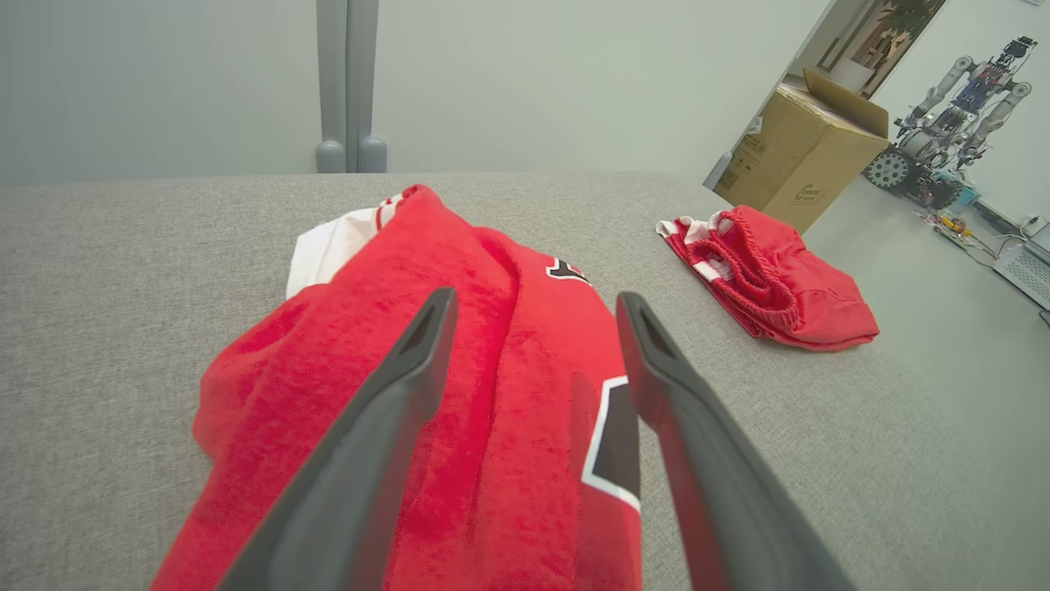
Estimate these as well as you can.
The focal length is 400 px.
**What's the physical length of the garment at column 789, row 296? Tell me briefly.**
Somewhere around 14 centimeters.

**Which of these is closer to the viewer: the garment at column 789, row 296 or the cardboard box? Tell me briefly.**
Going with the garment.

